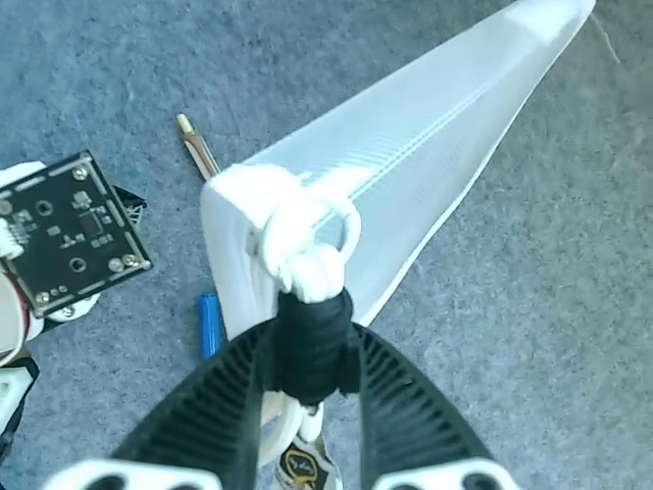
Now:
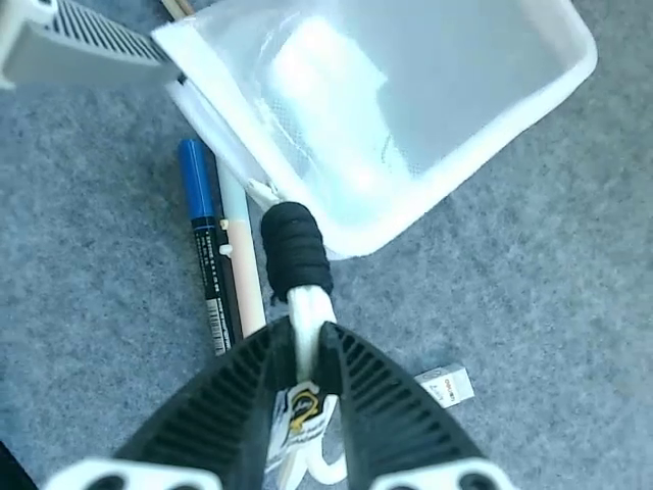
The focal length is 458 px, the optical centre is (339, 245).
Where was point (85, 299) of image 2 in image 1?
[106, 416]
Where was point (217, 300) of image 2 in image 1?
hidden
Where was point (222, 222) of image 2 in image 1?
hidden
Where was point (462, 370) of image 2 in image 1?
out of view
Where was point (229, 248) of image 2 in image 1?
hidden
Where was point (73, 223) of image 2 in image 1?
[104, 351]
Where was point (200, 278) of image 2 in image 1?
hidden
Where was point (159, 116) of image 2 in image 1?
[186, 266]
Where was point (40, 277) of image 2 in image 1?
[72, 394]
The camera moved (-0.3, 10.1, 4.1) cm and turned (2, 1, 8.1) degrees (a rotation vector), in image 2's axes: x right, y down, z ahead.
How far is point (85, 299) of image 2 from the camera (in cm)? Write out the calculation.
In image 1: (106, 416)
Lens distortion: small
With the camera's turn undone = (106, 416) rotated by (-2, -1, -8.1) degrees = (121, 469)
Parallax in y = 469 - 299 = 170 px
Pixels from centre = 469 - 245 = 224 px
Depth = (focal length * move down - pixels from centre * move ahead) / parallax = (458 * 10.1 - 224 * 4.1) / 170 = (4625.8 - 918.4) / 170 = 3707.4 / 170 = 21.8 cm
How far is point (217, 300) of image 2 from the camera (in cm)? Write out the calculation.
In image 1: hidden, so can't triangulate
Estimated depth: about 22.4 cm
